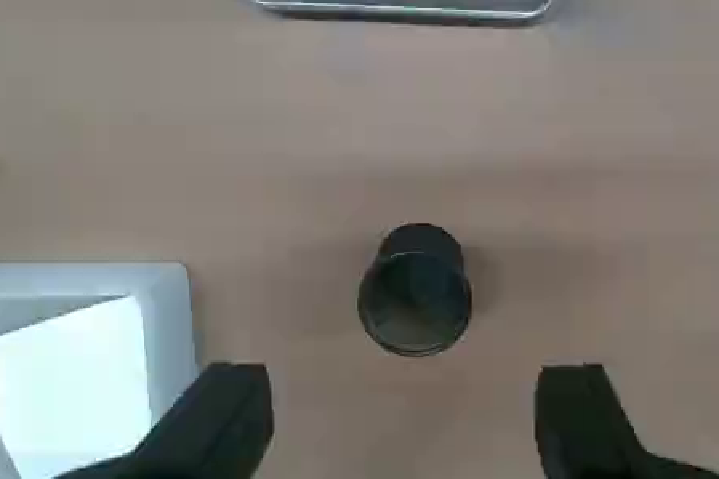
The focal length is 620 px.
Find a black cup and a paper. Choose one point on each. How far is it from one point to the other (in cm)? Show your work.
Black cup: at (413, 290), depth ~ 57.2 cm
Paper: at (50, 386), depth ~ 60.3 cm
Offset in the image plane ~ 37.3 cm
Depth offset = 60.3 - 57.2 = 3.1 cm
Total distance = sqrt(offset in the image plane**2 + depth offset**2) = sqrt(37.3**2 + 3.1**2) = 37.4 cm
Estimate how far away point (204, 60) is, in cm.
54.5
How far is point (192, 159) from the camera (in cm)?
56.2
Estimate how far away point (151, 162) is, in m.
0.563
